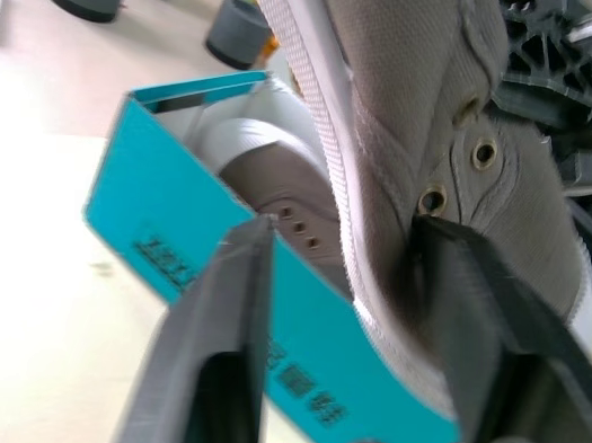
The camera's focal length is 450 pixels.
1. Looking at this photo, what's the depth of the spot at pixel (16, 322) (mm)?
182
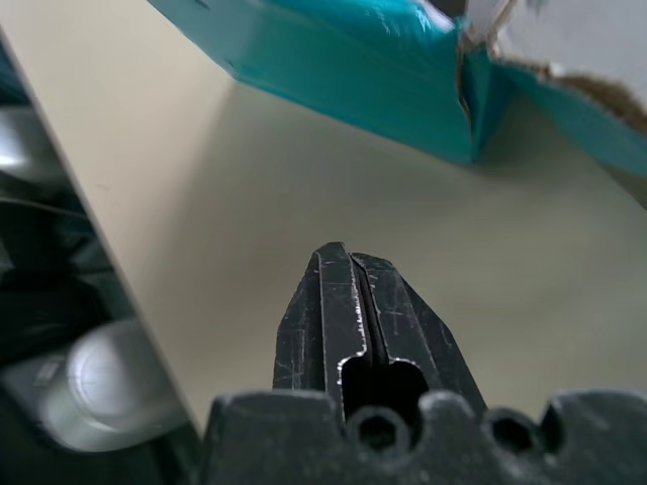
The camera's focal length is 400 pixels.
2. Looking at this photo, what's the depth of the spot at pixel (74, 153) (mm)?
212
